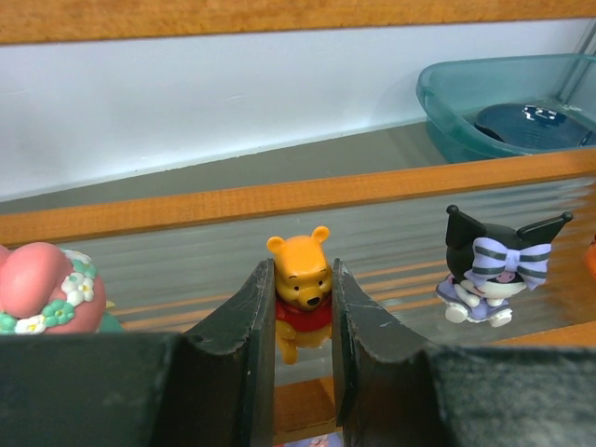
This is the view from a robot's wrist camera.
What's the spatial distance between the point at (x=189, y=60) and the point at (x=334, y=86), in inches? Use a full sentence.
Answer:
The point at (x=334, y=86) lies at a distance from the point at (x=189, y=60) of about 8.3 inches.
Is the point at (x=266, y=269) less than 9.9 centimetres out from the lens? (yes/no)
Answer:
no
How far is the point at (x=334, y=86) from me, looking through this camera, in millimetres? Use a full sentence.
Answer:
From the viewpoint of this photo, the point at (x=334, y=86) is 541 millimetres away.
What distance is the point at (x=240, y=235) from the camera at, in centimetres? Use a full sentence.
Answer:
The distance between the lens and the point at (x=240, y=235) is 21.8 centimetres.
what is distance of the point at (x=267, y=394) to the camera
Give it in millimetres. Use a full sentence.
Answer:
Along the camera's viewing axis, the point at (x=267, y=394) is 99 millimetres out.
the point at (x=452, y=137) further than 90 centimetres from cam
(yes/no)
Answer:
no
